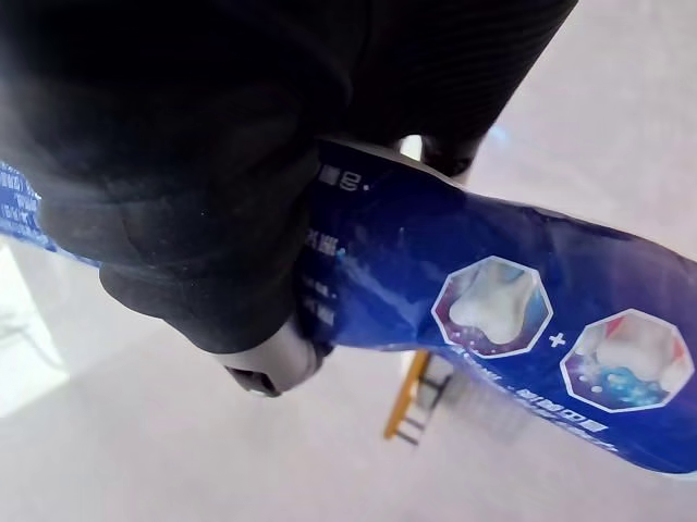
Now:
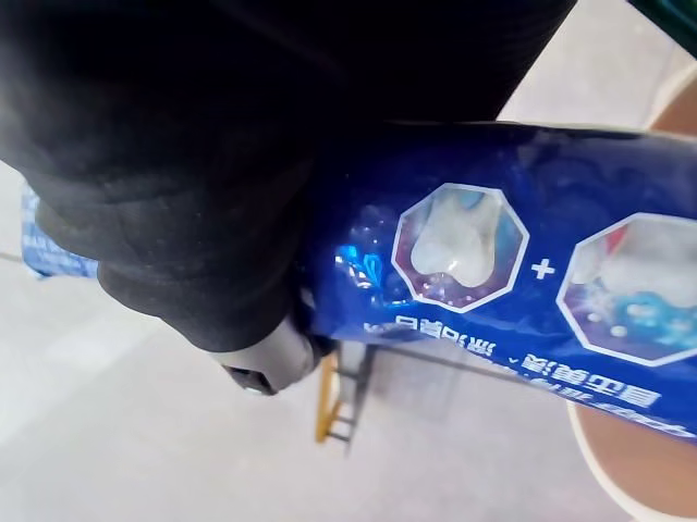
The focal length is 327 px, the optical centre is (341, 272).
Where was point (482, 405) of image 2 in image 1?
[561, 441]
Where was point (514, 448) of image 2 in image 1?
[585, 490]
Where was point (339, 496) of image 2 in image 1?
[386, 486]
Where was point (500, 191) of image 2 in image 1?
moved
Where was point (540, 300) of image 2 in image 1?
moved
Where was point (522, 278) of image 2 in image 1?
moved
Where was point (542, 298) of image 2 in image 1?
moved
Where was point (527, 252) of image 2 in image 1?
moved
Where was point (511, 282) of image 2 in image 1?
moved
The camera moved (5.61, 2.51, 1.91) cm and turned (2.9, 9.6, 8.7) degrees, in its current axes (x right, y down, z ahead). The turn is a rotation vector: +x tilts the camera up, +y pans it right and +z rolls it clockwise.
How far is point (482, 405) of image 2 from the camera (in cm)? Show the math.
Match in image 1: (561, 441)
Lens distortion: small
Without the rotation = (561, 441) rotated by (-2.9, -9.6, -8.7) degrees = (515, 416)
Shift in x = 515 - 482 = 33 px
Pixels from centre = 515 - 341 = 174 px
Depth = (focal length · move right - pixels from centre · move ahead) / shift = (327 · 5.61 - 174 · 1.91) / 33 = (1834.47 - 332.34) / 33 = 1502.13 / 33 = 45.5 cm
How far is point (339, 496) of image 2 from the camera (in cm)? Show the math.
Match in image 1: (386, 486)
Lens distortion: small
Without the rotation = (386, 486) rotated by (-2.9, -9.6, -8.7) degrees = (365, 501)
Shift in x = 365 - 339 = 26 px
Pixels from centre = 365 - 341 = 24 px
Depth = (focal length · move right - pixels from centre · move ahead) / shift = (327 · 5.61 - 24 · 1.91) / 26 = (1834.47 - 45.84) / 26 = 1788.63 / 26 = 68.8 cm
